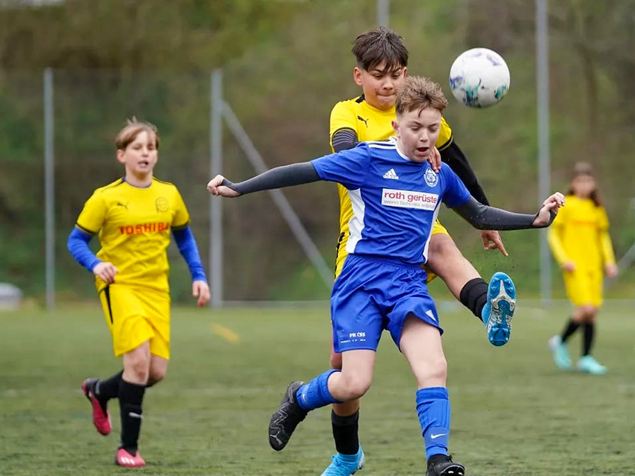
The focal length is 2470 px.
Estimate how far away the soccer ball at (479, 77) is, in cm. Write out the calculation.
Edge pixels: (448, 77), (510, 77)
True size ≈ 27.7 cm
Apparent size = 510 - 448 = 62 px
Depth = focal length * true size / apparent size = 2470 * 27.7 / 62 = 1103.5 cm
